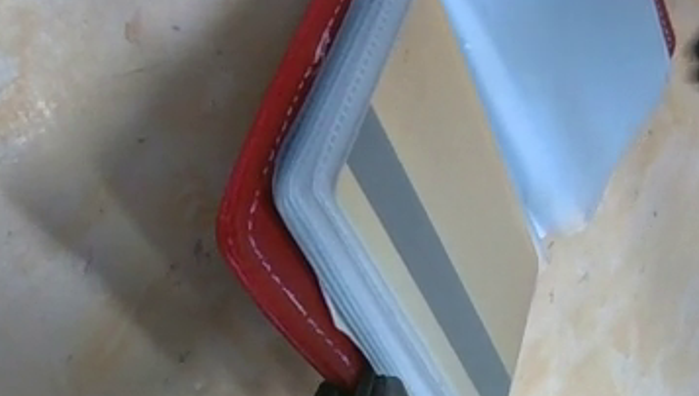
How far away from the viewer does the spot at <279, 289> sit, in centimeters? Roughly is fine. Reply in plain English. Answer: The camera is separated from the spot at <279, 289> by 13 centimeters.
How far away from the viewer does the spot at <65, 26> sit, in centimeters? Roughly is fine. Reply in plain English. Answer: The camera is separated from the spot at <65, 26> by 13 centimeters.
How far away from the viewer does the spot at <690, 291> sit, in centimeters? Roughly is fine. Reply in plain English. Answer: The camera is separated from the spot at <690, 291> by 31 centimeters.
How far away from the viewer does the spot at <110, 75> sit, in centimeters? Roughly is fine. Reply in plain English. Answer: The camera is separated from the spot at <110, 75> by 14 centimeters.
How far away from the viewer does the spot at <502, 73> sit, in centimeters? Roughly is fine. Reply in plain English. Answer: The camera is separated from the spot at <502, 73> by 19 centimeters.
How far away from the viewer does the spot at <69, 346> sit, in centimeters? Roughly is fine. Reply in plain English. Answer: The camera is separated from the spot at <69, 346> by 14 centimeters.
